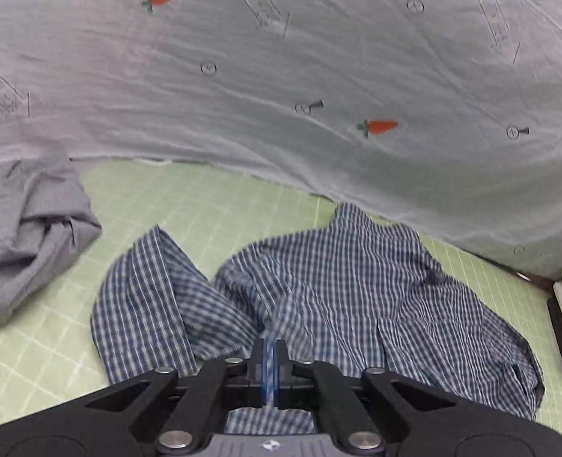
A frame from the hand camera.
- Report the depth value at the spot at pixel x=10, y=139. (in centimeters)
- 43.3 centimeters
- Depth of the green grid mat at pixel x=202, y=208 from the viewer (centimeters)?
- 50.6 centimeters
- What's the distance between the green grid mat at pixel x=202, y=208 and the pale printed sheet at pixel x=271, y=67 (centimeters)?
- 27.1 centimeters
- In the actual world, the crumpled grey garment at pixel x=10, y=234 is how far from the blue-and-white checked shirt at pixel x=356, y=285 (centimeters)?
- 46.5 centimeters
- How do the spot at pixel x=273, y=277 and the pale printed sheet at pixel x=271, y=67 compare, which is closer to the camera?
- The spot at pixel x=273, y=277
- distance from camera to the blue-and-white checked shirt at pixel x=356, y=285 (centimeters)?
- 44.1 centimeters
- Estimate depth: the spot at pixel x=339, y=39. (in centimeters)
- 45.8 centimeters
